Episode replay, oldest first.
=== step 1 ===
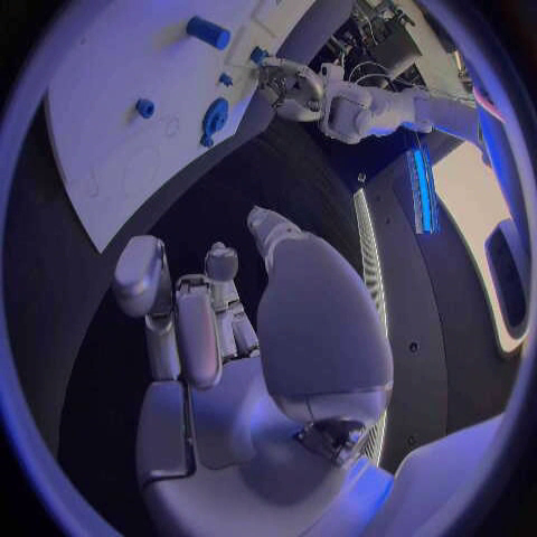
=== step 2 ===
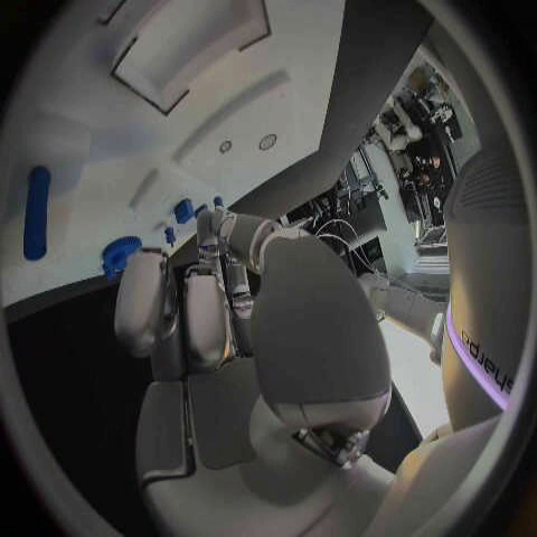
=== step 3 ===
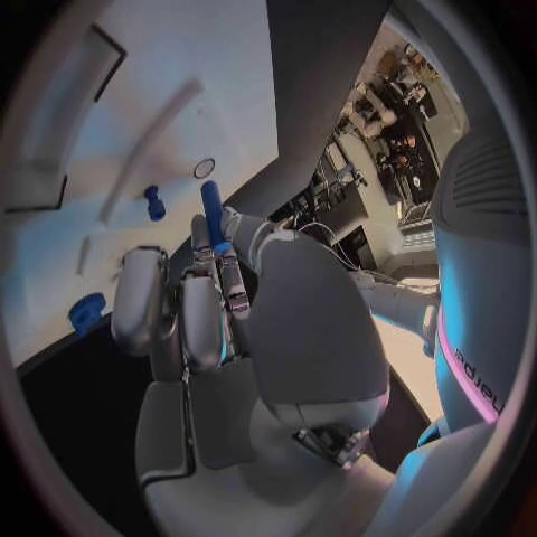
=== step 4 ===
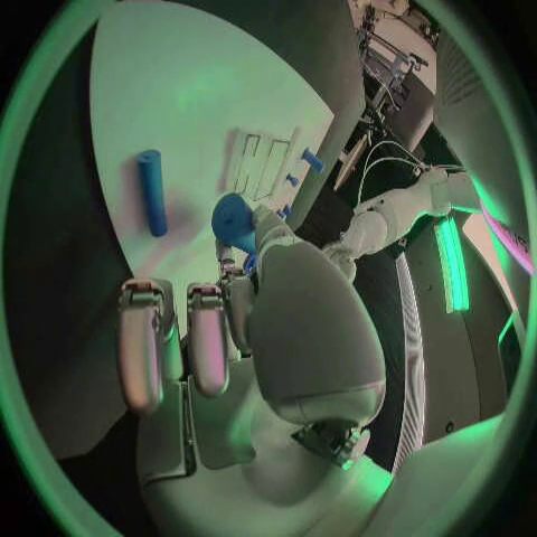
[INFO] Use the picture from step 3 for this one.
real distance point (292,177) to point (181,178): 30.1 cm
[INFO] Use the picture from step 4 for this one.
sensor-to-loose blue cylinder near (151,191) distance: 7.1 cm
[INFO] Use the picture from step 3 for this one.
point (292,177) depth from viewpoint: 34.7 cm
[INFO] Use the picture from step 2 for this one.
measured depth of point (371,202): 121.4 cm
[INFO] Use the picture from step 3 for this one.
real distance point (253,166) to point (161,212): 13.5 cm
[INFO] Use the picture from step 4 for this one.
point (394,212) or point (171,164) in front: point (171,164)
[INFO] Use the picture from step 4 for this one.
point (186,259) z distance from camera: 16.3 cm
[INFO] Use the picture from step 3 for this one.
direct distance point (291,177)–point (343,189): 127.7 cm
